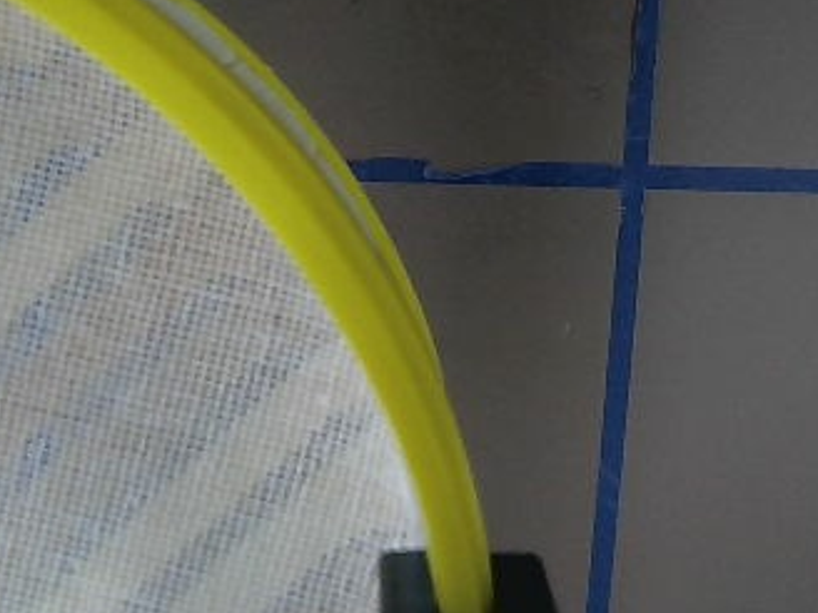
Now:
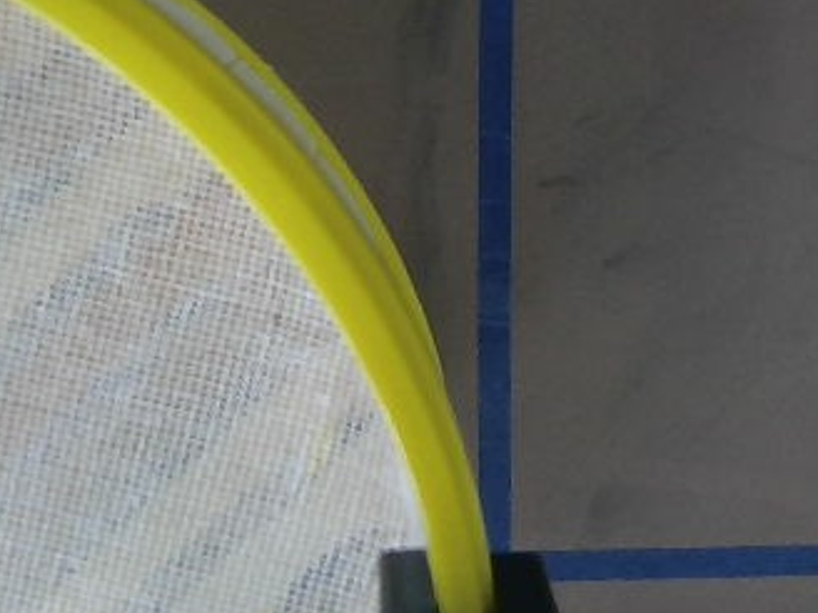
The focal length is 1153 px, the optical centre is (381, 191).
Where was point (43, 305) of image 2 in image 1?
moved
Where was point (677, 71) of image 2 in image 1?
out of view
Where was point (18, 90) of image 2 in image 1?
moved
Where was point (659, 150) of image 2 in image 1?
out of view
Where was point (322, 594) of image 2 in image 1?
moved
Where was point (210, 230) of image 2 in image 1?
moved
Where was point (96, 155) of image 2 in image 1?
moved
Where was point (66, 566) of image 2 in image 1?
moved
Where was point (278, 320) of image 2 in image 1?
moved
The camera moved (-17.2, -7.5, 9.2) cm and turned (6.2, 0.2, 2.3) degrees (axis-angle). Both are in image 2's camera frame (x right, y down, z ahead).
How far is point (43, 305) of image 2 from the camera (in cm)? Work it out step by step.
Match in image 1: it moved, so can't triangulate
Estimated depth ~ 16.5 cm
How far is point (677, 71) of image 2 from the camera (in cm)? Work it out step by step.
Match in image 1: out of view, so can't triangulate
Estimated depth ~ 34.6 cm
